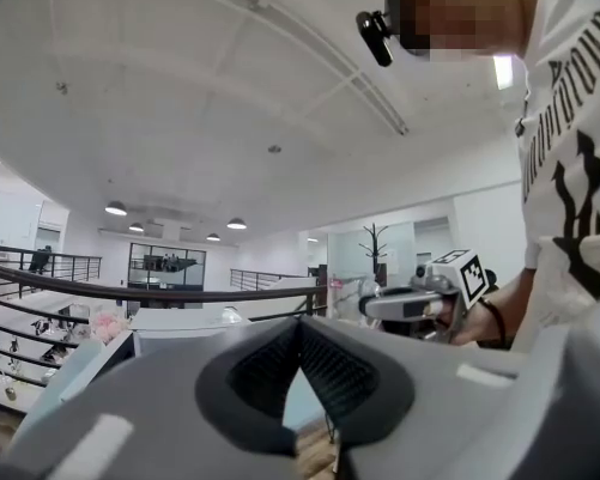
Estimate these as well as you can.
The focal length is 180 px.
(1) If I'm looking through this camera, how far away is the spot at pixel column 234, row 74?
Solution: 1.77 metres
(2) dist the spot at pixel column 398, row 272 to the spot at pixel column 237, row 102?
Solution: 4.99 metres
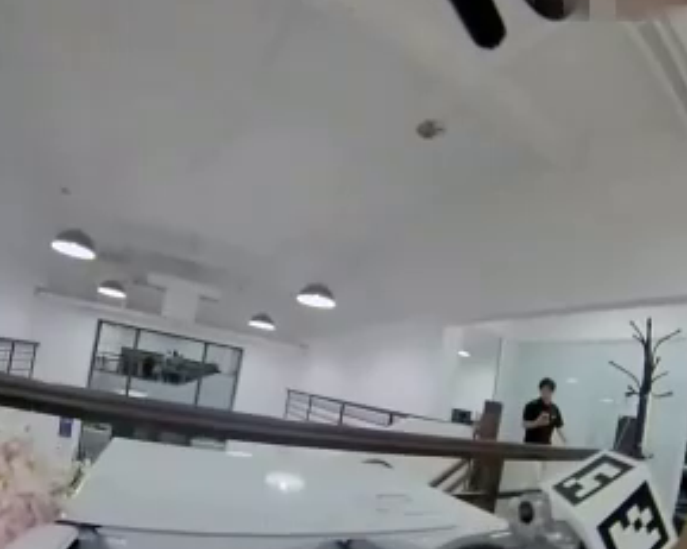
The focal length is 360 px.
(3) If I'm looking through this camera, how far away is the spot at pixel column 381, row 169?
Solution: 3.98 metres
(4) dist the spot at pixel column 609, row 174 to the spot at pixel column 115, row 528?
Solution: 3.91 metres
